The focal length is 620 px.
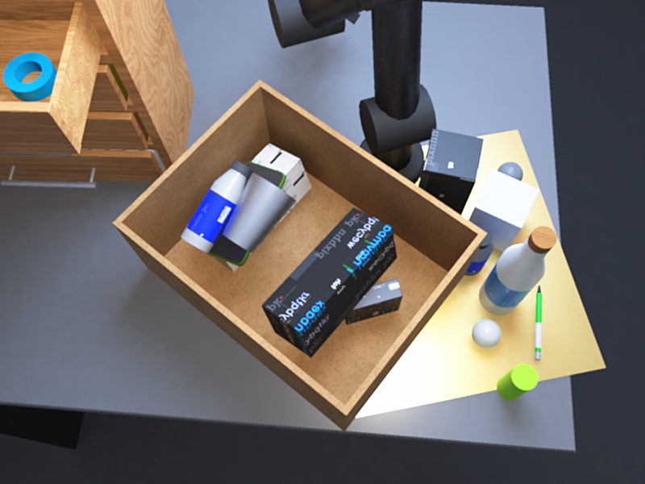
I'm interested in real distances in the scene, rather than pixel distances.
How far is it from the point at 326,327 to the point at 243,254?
6.27 inches

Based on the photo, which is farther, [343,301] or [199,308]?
[199,308]

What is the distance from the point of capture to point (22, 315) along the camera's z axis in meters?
0.965

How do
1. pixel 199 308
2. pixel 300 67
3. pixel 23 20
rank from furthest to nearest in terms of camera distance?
pixel 300 67 → pixel 199 308 → pixel 23 20

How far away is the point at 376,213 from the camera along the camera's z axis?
98.9cm

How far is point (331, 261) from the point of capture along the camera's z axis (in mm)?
837

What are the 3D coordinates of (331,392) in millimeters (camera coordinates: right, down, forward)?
(14, 219, 905)

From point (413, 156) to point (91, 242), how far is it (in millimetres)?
545

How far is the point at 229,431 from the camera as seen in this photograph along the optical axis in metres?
1.784

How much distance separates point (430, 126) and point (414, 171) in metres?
0.121

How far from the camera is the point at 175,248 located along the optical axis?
999 mm

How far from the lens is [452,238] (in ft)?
2.875

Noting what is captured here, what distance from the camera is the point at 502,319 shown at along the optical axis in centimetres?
94.6

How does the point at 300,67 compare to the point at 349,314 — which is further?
the point at 300,67

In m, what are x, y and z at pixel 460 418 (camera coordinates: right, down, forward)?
(0.199, 0.253, 0.891)

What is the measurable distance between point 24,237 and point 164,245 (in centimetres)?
24.5

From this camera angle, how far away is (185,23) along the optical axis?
1.188m

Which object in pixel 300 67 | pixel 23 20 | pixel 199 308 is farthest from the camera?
pixel 300 67

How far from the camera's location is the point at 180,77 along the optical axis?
1.026 metres

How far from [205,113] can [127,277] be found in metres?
0.327

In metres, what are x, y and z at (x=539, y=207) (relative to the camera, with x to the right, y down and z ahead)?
(0.357, -0.056, 1.019)

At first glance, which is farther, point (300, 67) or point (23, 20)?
point (300, 67)

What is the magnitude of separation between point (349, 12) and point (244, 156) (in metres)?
0.307
